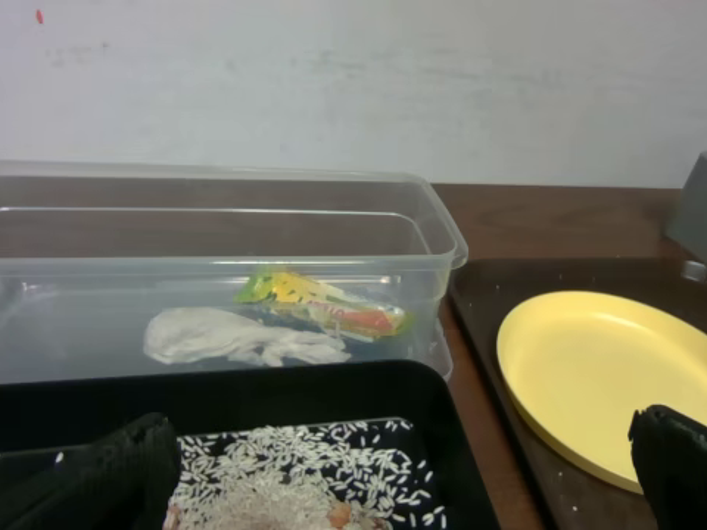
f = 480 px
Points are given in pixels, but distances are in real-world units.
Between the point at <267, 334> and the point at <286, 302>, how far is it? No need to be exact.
5 centimetres.
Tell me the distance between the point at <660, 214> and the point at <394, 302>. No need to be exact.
50 centimetres.
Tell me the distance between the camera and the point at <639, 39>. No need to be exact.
56 centimetres.
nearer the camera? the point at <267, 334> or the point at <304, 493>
The point at <304, 493>.
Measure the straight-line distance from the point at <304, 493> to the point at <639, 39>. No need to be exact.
63 centimetres.
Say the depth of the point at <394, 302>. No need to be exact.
29 centimetres.
